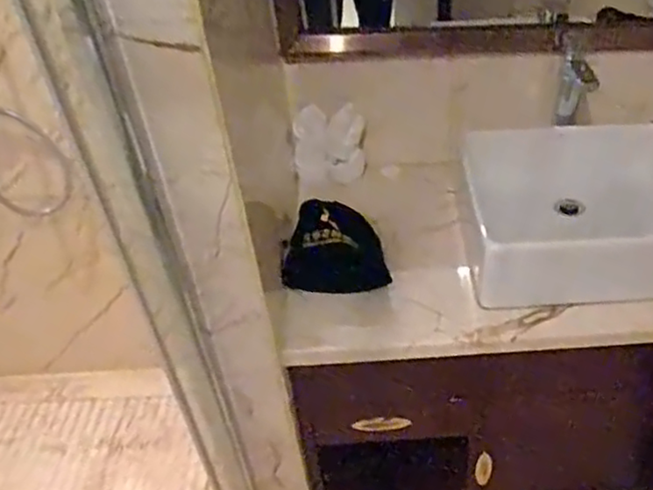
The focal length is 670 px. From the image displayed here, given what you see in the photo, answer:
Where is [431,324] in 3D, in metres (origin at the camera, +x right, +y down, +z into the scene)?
(0.195, 0.146, 1.208)

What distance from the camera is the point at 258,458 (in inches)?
53.46

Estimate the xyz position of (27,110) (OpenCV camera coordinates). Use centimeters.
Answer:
(-63.7, -27.9, 168.2)

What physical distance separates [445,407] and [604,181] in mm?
590

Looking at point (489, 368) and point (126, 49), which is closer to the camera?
point (126, 49)

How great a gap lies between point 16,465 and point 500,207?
1.603 m

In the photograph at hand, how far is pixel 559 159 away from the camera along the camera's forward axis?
136.6 centimetres

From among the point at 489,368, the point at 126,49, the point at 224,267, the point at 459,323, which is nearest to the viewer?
the point at 126,49

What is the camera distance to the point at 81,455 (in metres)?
1.994

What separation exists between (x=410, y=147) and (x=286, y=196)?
0.334 meters

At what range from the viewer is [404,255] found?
1.369 meters

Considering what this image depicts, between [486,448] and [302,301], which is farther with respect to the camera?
[486,448]

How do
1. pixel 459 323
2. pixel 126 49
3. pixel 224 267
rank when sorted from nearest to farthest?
pixel 126 49
pixel 224 267
pixel 459 323

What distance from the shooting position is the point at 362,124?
1.604 metres

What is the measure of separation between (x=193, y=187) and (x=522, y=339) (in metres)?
0.612

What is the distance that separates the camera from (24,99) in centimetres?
165.9

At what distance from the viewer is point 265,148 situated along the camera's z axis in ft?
5.414

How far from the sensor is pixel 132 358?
2.180 meters

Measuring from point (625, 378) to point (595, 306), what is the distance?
288mm

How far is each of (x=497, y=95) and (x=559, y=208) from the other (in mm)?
396

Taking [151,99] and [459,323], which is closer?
[151,99]

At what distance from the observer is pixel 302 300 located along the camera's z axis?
1283 mm

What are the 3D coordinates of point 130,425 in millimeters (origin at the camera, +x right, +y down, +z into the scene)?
(-563, 537, 2038)
